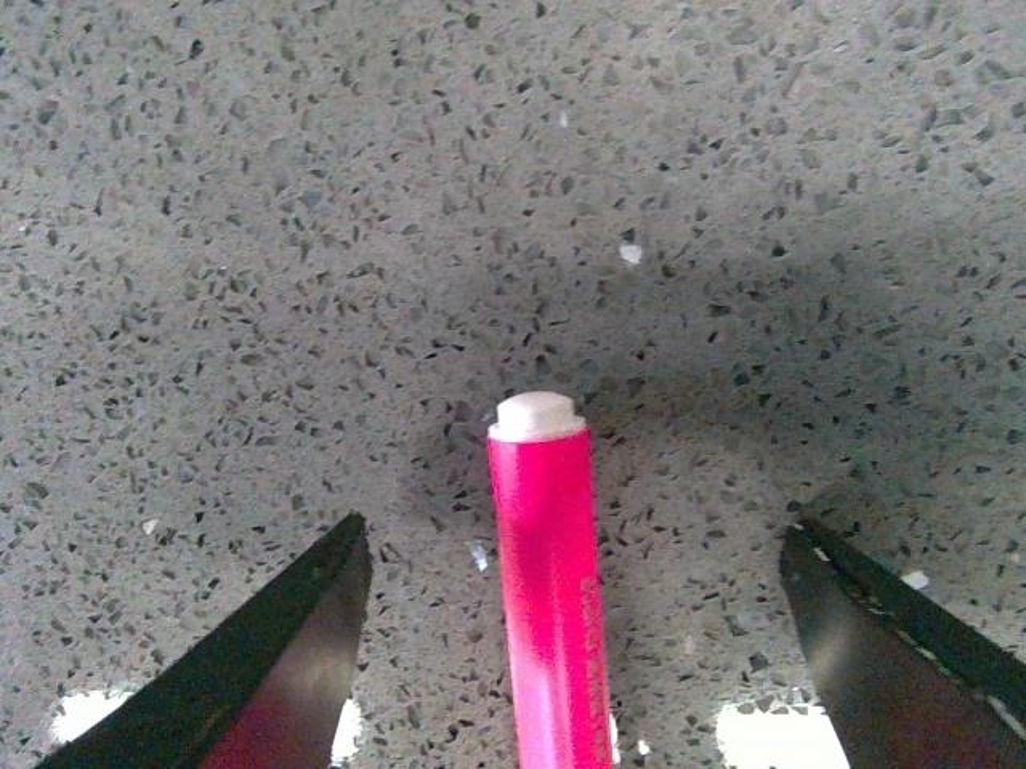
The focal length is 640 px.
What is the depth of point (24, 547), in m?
0.123
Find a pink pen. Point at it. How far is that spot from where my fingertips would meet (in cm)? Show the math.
Where the fingertips would meet: at (563, 535), depth ≈ 10.0 cm
Pink pen: at (539, 455), depth ≈ 9.3 cm
Forward = object depth − fingertip depth = 9.3 − 10.0 = -0.7 cm
Right of the fingertips ≈ -0.4 cm
Down from the fingertips ≈ -1.3 cm
Total distance = √(forward² + right² + down²) = √((-0.7)² + (-0.4)² + (-1.3)²) = 1.5 cm
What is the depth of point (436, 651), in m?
0.112
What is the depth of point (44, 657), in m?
0.125
